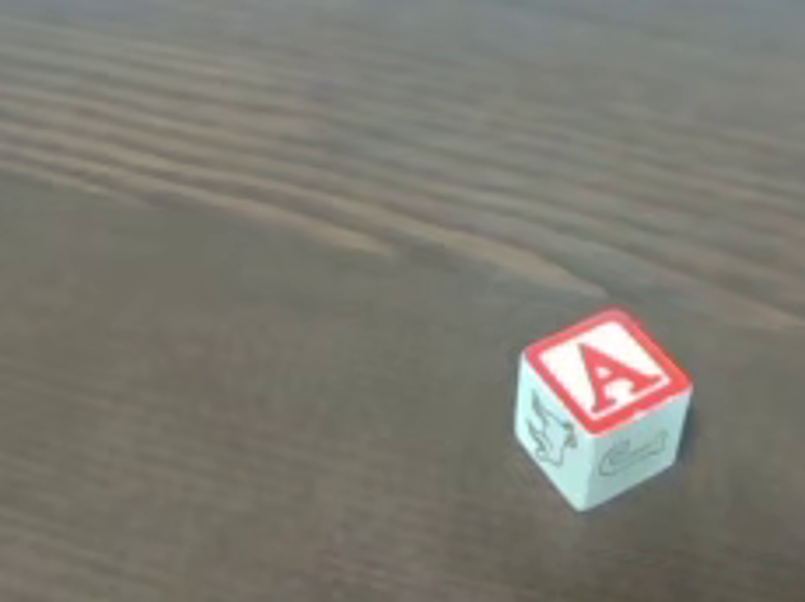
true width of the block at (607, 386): 41 millimetres
